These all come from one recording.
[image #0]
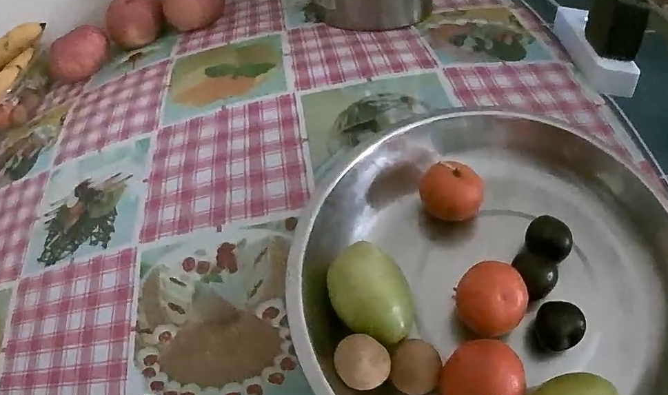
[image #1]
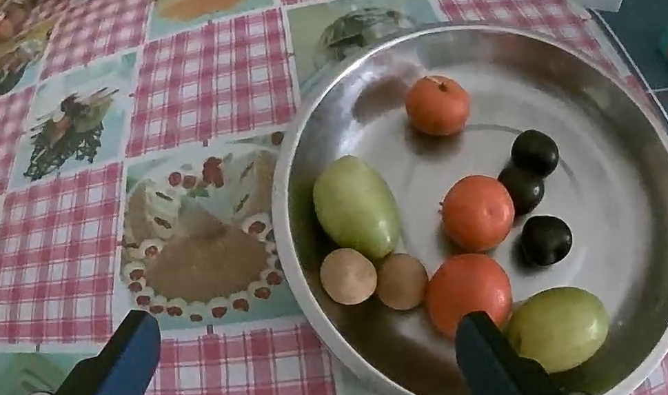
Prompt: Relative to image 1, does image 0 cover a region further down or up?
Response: up

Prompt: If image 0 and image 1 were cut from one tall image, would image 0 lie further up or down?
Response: up

